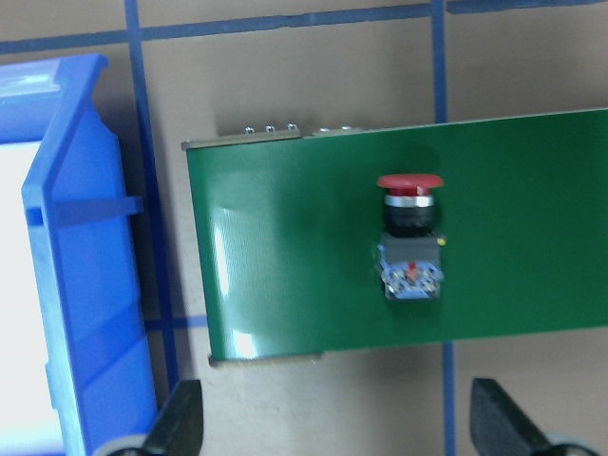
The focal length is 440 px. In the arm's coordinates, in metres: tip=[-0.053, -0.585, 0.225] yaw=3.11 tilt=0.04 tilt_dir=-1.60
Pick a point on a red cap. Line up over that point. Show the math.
Red cap: at (400, 184)
Spot straight below the gripper: (326, 297)
Offset right in the image: about 0.050 m
Offset up in the image: about 0.077 m
Image right, in the arm's axes = (cos(yaw), sin(yaw)) = (cos(3.11), sin(3.11)) = (-1.000, 0.032)
Image up, in the arm's axes = (-sin(yaw), cos(yaw)) = (-0.032, -1.000)
Move = offset right * image right + offset up * image up = 0.050 * (-1.000, 0.032) + 0.077 * (-0.032, -1.000) = (-0.052, -0.075) m
New position = tip + move = (-0.053, -0.585) + (-0.052, -0.075) = (-0.105, -0.660) m
Distance to move = sqrt((-0.052)^2 + (-0.075)^2) = 0.091 m
Lined up already (within 0.02 m)? 0.091 >= 0.02, so no
